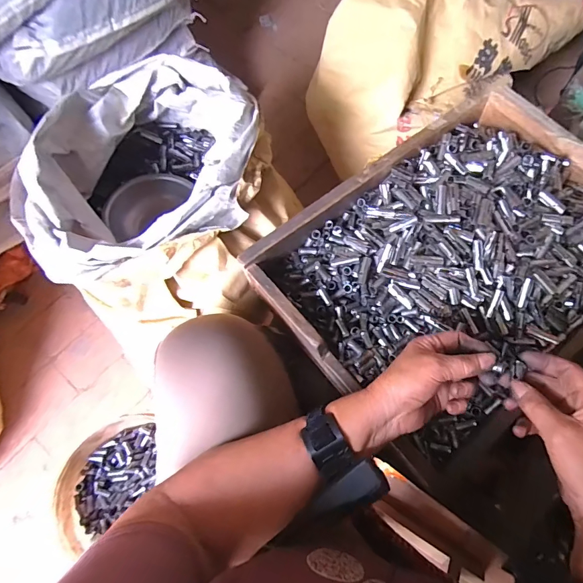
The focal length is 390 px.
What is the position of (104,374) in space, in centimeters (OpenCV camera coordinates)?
(-40.3, 18.5, 90.1)

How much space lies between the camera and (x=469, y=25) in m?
0.716

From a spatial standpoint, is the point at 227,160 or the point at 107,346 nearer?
the point at 227,160

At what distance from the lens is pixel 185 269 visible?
21.17 inches

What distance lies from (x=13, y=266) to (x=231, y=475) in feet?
2.770

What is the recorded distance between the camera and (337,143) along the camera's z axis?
2.821 feet

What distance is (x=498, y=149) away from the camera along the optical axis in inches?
19.42

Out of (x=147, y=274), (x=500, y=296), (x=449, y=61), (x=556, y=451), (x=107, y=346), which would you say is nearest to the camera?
(x=556, y=451)

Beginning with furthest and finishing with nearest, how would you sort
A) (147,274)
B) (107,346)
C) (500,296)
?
1. (107,346)
2. (147,274)
3. (500,296)

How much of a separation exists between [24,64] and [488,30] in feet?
2.819

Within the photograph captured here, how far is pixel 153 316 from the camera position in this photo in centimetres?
55.7

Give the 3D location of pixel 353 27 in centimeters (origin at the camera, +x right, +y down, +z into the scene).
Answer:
(11.9, -49.0, 71.9)

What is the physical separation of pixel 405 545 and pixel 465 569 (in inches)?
12.16

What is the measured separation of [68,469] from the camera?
0.650 metres

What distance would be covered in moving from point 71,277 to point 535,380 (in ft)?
1.852

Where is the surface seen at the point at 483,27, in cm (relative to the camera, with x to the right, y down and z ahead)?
(37.2, -50.8, 71.6)

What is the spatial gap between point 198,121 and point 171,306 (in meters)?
0.357

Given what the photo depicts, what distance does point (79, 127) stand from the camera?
0.644 m

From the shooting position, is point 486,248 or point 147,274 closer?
point 486,248

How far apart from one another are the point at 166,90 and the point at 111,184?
0.627ft

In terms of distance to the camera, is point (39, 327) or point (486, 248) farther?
point (39, 327)

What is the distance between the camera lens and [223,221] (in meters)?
0.556

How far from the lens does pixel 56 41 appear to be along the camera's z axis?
0.762 m
